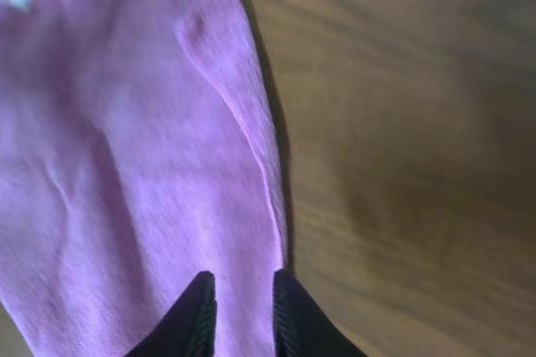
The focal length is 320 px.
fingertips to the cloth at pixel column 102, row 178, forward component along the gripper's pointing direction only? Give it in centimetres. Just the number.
12.8
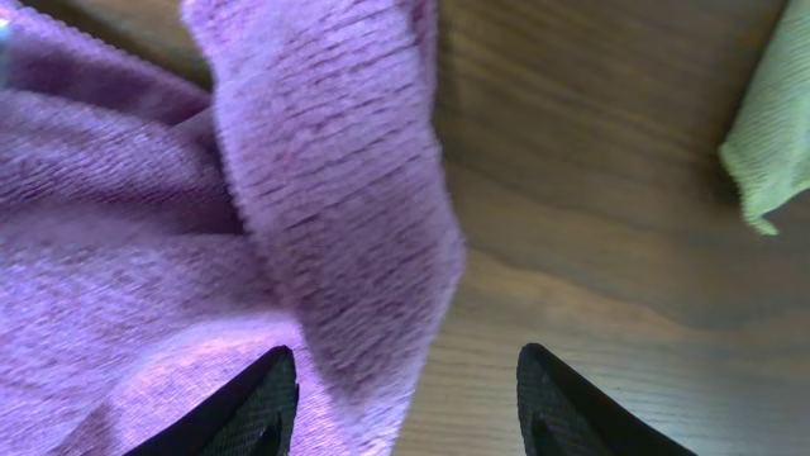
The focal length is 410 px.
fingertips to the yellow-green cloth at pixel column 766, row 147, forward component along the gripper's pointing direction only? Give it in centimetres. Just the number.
8.4
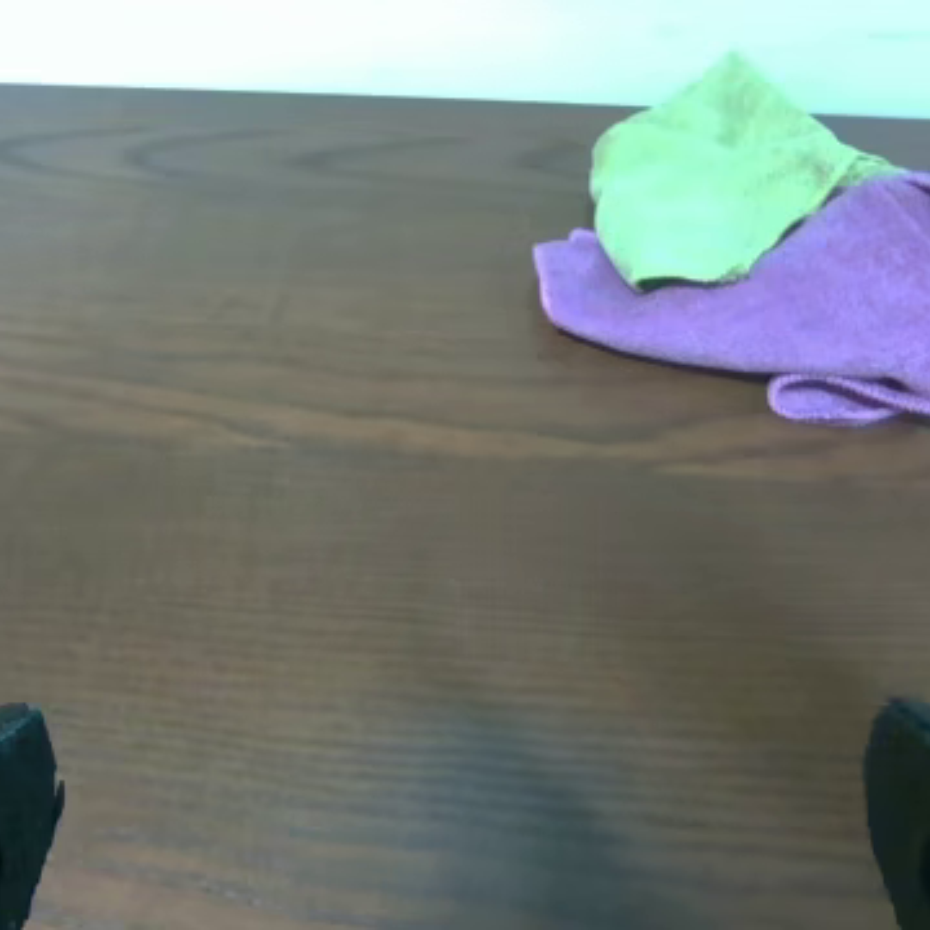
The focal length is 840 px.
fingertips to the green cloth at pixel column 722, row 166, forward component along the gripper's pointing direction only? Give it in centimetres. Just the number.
36.9
